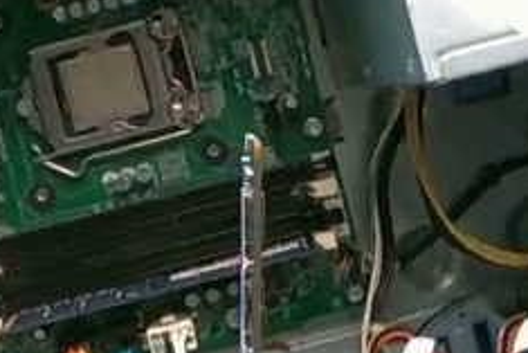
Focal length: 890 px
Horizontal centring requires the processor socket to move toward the right.
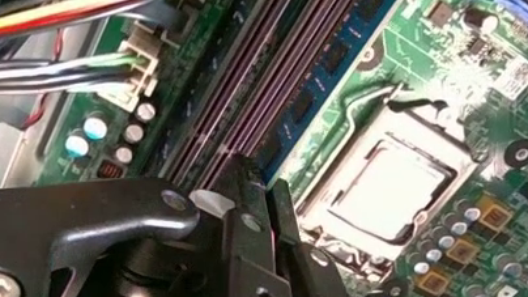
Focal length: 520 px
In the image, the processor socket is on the right.
